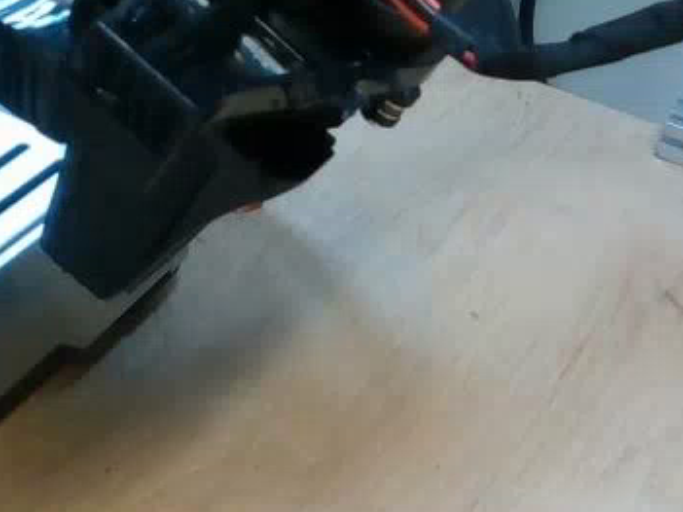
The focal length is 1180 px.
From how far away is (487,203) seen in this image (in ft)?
1.81

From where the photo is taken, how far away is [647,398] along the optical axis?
45.8cm

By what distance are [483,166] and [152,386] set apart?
22.8 centimetres

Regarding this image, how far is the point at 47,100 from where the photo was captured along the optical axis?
10.88 inches

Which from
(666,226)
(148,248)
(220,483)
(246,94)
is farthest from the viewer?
(666,226)

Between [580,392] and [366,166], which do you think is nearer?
[580,392]

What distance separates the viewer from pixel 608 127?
632 mm

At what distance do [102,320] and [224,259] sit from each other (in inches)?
3.30

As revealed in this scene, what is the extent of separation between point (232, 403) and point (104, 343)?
0.179ft

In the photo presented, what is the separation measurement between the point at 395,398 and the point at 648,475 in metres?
0.10

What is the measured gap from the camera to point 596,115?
2.099 feet

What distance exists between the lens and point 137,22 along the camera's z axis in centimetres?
24.5

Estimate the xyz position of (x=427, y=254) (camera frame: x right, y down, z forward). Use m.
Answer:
(0.037, -0.001, 0.514)

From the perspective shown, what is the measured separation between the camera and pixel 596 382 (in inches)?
18.16

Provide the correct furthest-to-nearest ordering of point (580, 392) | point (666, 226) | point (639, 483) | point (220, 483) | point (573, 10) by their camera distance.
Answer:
point (573, 10)
point (666, 226)
point (580, 392)
point (639, 483)
point (220, 483)

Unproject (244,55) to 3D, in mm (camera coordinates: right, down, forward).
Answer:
(-20, -42, 250)

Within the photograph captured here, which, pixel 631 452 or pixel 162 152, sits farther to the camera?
pixel 631 452

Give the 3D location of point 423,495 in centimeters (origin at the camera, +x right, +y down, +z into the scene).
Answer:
(2.8, 8.2, 39.8)

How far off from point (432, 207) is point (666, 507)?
0.19m

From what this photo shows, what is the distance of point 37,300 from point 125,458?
0.196 ft

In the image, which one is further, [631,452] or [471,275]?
[471,275]

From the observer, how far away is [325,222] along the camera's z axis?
0.52 m

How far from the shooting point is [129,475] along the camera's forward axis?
1.266 feet
